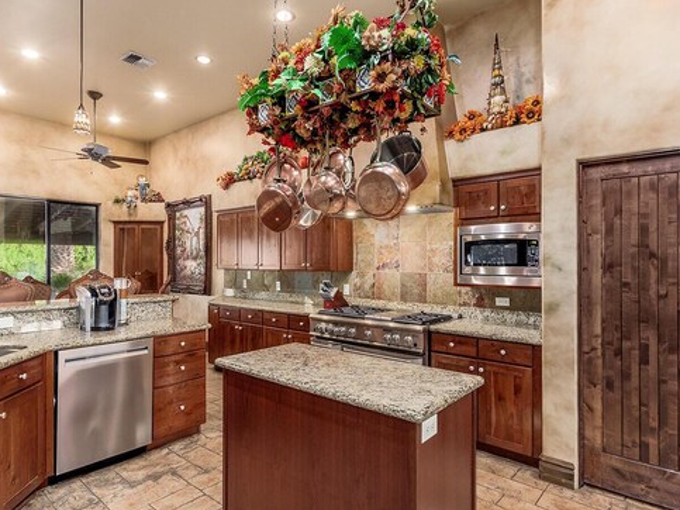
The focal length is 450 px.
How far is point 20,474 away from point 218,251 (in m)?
4.03

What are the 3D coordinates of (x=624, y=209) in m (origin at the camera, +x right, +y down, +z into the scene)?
(1.79, -0.29, 2.92)

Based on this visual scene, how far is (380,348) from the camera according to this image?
4055 mm

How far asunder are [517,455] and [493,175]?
2.18m

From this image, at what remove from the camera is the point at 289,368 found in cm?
223

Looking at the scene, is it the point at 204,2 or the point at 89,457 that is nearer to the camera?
the point at 89,457

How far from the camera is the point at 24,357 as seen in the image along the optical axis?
8.48 feet

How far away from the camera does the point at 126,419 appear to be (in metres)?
3.25

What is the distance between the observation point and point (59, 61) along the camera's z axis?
4850mm

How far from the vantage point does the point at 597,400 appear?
302 cm

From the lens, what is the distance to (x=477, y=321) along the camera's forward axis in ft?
13.4

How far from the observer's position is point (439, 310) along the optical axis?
14.5 ft

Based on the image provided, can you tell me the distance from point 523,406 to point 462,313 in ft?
3.61

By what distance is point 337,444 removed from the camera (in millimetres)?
1961

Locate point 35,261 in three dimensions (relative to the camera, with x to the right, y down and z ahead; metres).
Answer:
(-4.85, 0.10, 6.94)

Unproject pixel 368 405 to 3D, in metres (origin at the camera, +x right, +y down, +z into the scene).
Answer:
(0.11, 0.59, 1.77)

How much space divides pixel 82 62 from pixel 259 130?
3790mm

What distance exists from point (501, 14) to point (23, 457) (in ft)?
16.1

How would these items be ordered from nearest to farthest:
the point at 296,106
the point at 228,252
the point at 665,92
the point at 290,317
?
the point at 296,106 → the point at 665,92 → the point at 290,317 → the point at 228,252

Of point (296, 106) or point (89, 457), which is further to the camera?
point (89, 457)

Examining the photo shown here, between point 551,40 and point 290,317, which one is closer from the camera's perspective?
point 551,40

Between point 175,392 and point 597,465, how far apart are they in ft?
10.1

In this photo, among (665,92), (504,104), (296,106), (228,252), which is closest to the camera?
(296,106)
